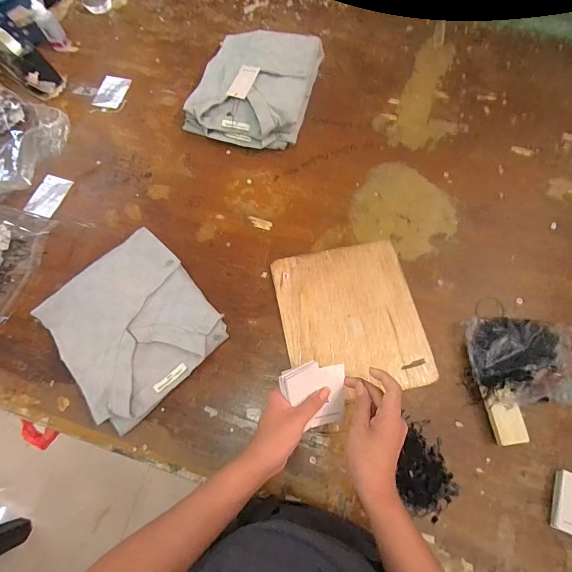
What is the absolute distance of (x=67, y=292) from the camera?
647 millimetres

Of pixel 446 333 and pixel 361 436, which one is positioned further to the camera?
pixel 446 333

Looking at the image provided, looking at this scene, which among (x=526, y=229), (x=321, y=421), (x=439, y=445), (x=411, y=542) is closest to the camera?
(x=411, y=542)

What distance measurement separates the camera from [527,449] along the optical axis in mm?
550

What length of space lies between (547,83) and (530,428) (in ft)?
2.619

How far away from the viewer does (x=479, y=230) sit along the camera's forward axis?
0.689 m

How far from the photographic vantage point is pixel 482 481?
0.536m

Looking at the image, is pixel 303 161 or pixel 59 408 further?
pixel 303 161

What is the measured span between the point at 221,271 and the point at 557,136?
792 mm

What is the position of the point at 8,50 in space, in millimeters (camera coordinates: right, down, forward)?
(-622, -528, 769)

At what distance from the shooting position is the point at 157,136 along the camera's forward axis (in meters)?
0.816

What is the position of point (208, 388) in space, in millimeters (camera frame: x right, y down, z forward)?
(-139, 183, 609)

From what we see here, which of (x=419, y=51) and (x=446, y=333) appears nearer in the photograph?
(x=446, y=333)

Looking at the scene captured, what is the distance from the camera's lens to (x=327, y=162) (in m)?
0.766

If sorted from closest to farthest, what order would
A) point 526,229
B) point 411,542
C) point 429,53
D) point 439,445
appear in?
1. point 411,542
2. point 439,445
3. point 526,229
4. point 429,53

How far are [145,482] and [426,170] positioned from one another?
1.321 m

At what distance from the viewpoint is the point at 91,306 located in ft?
2.065

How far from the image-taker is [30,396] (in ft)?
1.997

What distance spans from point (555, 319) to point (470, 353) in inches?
7.26

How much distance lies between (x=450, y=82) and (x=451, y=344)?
2.081 ft

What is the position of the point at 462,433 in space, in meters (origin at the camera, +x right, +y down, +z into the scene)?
(0.293, 0.246, 0.564)

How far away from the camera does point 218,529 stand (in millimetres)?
365

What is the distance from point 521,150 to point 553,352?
1.485 feet
